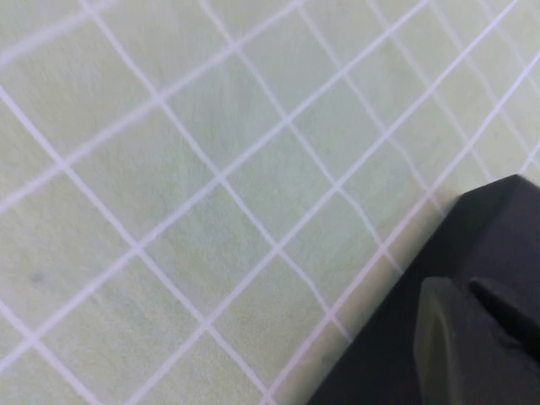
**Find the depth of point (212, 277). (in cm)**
Approximately 20.7 cm.

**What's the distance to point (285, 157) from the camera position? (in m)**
I'd say 0.235 m.

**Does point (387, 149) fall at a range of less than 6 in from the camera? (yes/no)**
No.

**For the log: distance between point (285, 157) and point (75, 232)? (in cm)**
Close to 9.8 cm.

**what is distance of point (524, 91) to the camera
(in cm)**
About 33.8 cm.

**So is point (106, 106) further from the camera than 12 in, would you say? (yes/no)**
No.

